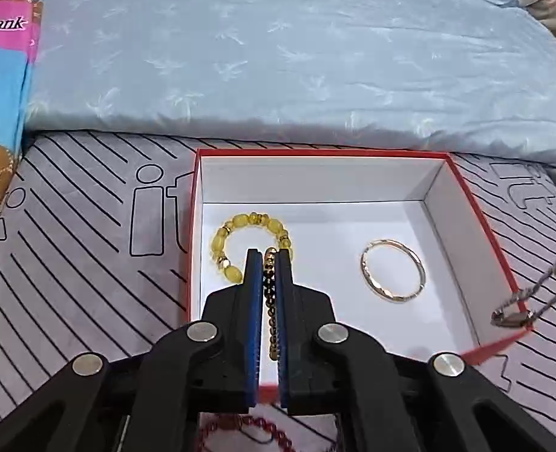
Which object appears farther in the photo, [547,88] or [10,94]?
[547,88]

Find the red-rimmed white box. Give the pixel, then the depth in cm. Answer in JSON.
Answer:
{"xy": [478, 229], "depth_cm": 28.0}

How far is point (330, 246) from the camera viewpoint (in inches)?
12.66

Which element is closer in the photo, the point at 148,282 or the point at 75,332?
the point at 75,332

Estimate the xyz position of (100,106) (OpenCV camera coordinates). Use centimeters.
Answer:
(-18.7, -12.0, 34.2)

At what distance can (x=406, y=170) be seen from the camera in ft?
1.08

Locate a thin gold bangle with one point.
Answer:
(391, 270)

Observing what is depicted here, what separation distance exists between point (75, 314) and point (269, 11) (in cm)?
52.6

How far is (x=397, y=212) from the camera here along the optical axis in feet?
1.17

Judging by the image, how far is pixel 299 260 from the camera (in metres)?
0.31

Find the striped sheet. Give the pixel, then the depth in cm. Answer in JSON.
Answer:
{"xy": [74, 253], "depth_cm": 28.0}

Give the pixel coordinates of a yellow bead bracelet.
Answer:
(245, 235)

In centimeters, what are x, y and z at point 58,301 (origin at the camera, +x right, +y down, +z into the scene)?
(-16.9, 6.5, 25.3)

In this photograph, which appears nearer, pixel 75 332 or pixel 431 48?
pixel 75 332

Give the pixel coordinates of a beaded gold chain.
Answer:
[270,314]

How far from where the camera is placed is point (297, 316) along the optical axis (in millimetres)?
84

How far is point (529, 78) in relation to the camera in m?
0.56

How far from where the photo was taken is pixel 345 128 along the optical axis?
37.6cm

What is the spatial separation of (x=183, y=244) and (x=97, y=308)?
90mm

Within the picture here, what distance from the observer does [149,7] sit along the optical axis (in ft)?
1.63

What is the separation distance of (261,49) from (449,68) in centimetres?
29.9

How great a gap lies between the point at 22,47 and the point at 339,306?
1.536 ft
